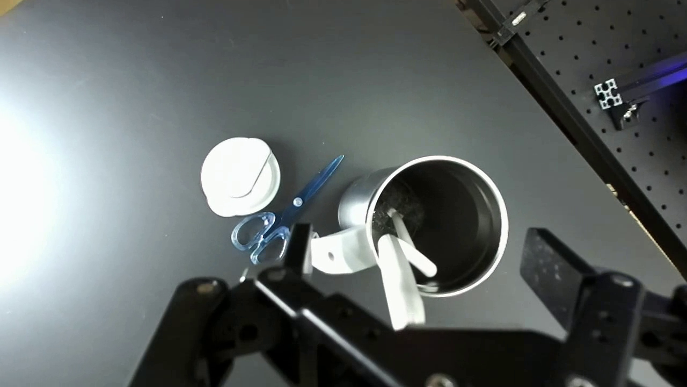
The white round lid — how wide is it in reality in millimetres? 88 millimetres
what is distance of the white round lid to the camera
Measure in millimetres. 441 millimetres
